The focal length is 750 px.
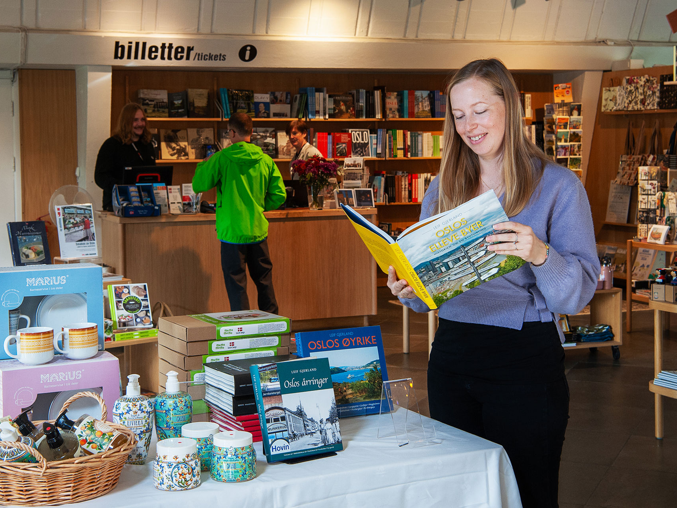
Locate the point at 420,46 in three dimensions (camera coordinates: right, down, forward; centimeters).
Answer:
(93, -236, 850)

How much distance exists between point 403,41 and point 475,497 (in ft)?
24.2

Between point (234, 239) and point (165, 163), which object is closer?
point (234, 239)

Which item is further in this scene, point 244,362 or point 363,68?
point 363,68

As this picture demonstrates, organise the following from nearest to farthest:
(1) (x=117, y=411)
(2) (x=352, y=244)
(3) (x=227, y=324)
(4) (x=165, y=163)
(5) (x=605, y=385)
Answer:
(1) (x=117, y=411) < (3) (x=227, y=324) < (5) (x=605, y=385) < (2) (x=352, y=244) < (4) (x=165, y=163)

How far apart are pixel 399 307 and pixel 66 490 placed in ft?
21.9

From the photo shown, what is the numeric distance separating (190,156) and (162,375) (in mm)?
6314

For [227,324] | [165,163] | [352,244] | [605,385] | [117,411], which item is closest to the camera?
[117,411]

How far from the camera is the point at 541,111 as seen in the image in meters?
9.73

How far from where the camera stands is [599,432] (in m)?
4.23

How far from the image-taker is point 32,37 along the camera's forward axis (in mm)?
6922

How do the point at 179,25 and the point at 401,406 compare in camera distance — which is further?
the point at 179,25

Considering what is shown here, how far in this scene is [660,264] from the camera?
26.8 feet

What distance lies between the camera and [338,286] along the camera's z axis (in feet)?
22.2

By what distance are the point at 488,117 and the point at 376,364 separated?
71 centimetres

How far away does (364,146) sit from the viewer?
8821 mm

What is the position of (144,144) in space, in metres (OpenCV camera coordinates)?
(-1.73, -0.98, 6.68)

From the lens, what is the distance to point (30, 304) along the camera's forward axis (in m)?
1.93

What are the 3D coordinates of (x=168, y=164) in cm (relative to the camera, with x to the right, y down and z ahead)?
(-187, -99, 821)

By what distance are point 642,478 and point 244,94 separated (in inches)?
237

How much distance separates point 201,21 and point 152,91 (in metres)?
0.93

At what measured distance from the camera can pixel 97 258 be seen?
188 inches

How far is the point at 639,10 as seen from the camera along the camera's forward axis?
9153 millimetres
